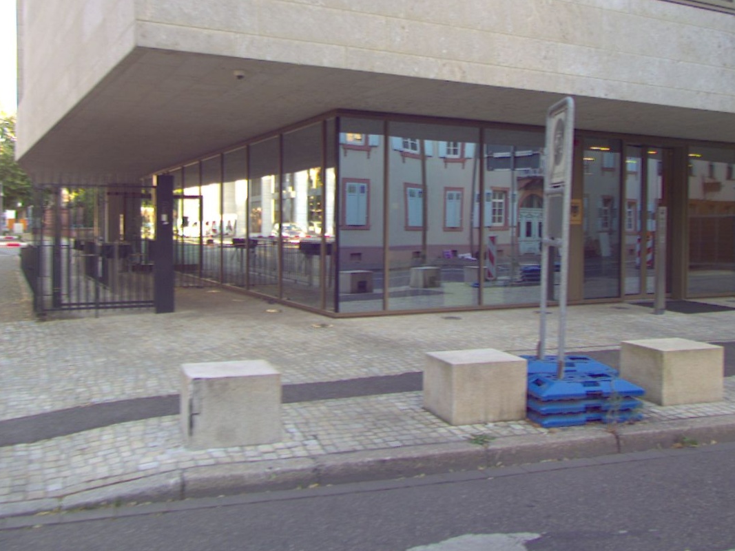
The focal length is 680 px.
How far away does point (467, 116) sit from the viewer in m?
10.8

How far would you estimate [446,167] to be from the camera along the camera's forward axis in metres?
29.8

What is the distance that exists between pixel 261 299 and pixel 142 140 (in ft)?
14.5

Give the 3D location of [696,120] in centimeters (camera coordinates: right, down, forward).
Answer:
(540, -248, 1183)

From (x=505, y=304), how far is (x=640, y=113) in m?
3.50

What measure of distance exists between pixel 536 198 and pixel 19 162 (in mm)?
23847

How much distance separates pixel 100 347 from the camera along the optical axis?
25.3 feet

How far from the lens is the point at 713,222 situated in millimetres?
26689

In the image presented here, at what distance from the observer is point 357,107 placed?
32.3 feet

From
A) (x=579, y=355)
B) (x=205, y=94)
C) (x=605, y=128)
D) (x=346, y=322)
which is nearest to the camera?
(x=579, y=355)

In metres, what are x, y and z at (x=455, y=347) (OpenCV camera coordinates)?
(0.99, 0.79, 8.05)

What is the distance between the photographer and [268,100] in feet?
30.5

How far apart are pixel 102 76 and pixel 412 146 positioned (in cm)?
2240

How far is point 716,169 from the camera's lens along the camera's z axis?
43.0m

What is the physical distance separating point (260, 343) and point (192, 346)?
31.1 inches

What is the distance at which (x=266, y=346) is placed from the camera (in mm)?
7810

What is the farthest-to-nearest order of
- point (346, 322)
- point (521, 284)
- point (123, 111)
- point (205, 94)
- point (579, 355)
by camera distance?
1. point (521, 284)
2. point (123, 111)
3. point (346, 322)
4. point (205, 94)
5. point (579, 355)

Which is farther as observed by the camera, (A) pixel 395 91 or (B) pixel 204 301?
(B) pixel 204 301

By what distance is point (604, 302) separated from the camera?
1233cm

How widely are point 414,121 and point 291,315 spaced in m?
3.91

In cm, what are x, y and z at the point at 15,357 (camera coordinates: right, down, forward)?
(-379, 86, 707)

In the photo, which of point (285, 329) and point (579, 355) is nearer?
point (579, 355)

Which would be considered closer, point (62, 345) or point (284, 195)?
point (62, 345)
